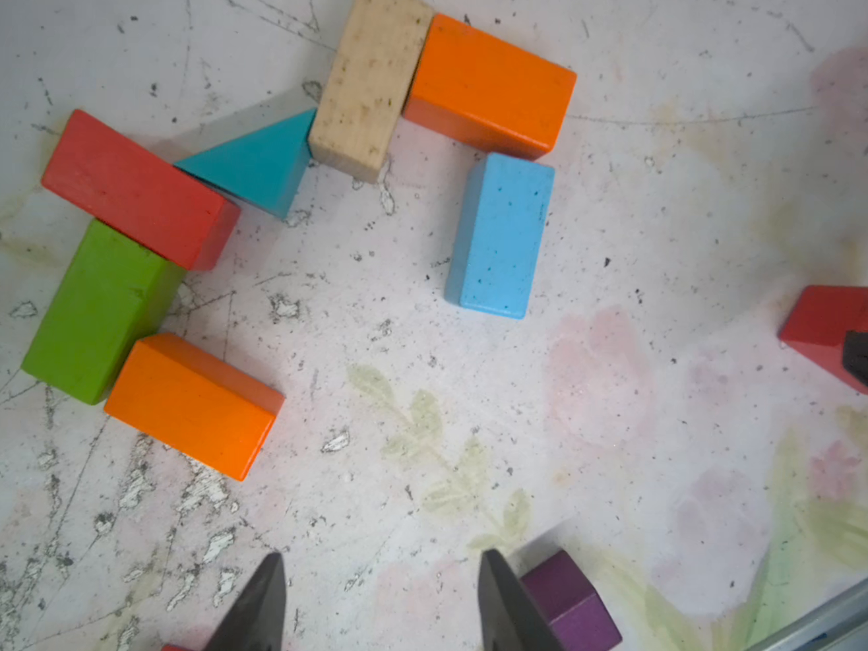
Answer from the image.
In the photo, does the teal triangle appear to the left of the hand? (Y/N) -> Y
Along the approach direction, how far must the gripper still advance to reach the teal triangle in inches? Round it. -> 4 inches
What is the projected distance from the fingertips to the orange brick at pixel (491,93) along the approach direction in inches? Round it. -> 5 inches
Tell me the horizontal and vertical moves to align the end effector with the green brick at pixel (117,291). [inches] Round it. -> left: 4 inches and up: 1 inch
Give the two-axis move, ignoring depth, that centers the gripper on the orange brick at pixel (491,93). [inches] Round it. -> right: 2 inches and up: 3 inches
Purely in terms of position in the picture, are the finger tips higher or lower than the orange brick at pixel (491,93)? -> lower
